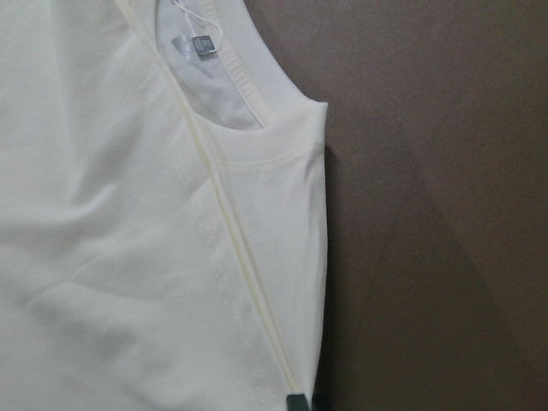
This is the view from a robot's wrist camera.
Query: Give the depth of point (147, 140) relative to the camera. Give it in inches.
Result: 9.7 in.
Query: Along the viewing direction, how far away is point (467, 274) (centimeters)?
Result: 20.2 cm.
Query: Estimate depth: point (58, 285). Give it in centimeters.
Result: 25.2 cm.
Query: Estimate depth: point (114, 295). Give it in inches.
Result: 9.6 in.
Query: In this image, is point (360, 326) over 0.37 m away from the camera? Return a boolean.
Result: False
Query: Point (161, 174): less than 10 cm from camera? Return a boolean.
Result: False
